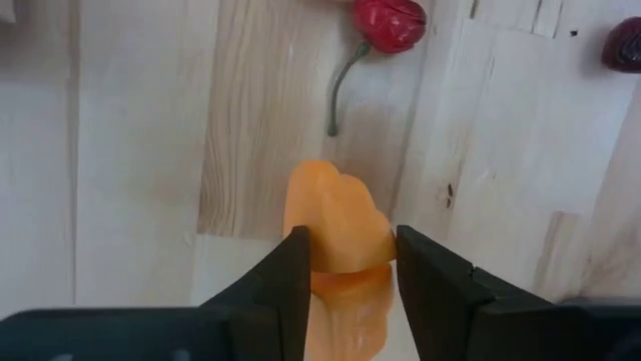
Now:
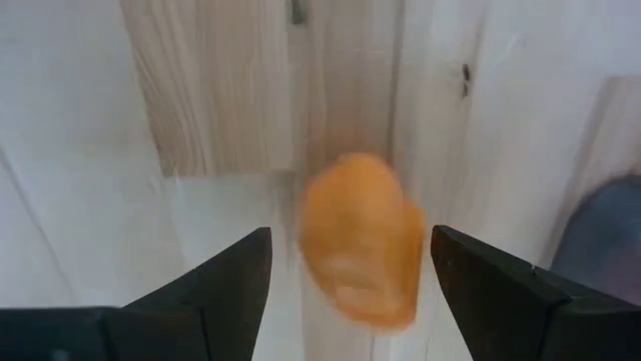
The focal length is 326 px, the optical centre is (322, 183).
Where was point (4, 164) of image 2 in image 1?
[70, 200]
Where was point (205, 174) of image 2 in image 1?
[231, 237]
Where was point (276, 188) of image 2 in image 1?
hidden
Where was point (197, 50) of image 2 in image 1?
[254, 141]
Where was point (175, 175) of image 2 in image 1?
[206, 234]
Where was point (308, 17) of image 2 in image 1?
[340, 133]
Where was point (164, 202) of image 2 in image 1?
[189, 254]
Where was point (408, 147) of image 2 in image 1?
hidden
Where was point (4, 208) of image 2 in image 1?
[51, 236]
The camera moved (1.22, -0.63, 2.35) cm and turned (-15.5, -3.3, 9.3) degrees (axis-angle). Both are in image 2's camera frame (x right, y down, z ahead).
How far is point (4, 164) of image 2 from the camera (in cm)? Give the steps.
Match in image 1: (70, 200)
Lens distortion: small
Without the rotation = (70, 200) rotated by (15.5, 3.3, -9.3) degrees = (96, 150)
Shift in x = 96 − 4 = 92 px
Pixels from centre = 96 − 322 = -226 px
Depth = (focal length × move right − pixels from centre × move ahead) / shift = (326 × 1.22 − (-226) × 2.35) / 92 = (397.72 − (-531.1)) / 92 = 928.82 / 92 = 10.1 cm
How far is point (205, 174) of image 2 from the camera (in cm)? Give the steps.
Match in image 1: (231, 237)
Lens distortion: small
Without the rotation = (231, 237) rotated by (15.5, 3.3, -9.3) degrees = (255, 161)
Shift in x = 255 − 205 = 50 px
Pixels from centre = 255 − 322 = -67 px
Depth = (focal length × move right − pixels from centre × move ahead) / shift = (326 × 1.22 − (-67) × 2.35) / 50 = (397.72 − (-157.45)) / 50 = 555.17 / 50 = 11.1 cm
